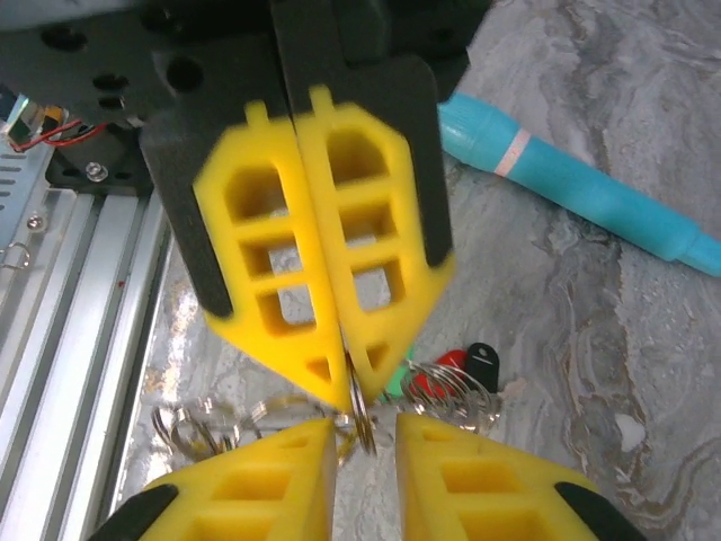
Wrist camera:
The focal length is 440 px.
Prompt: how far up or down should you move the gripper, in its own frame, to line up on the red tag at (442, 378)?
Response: down: 9.0 centimeters

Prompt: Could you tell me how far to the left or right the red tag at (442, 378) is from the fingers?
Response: right: 4.5 centimeters

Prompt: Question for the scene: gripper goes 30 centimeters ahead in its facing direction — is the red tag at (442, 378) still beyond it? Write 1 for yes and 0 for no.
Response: 0

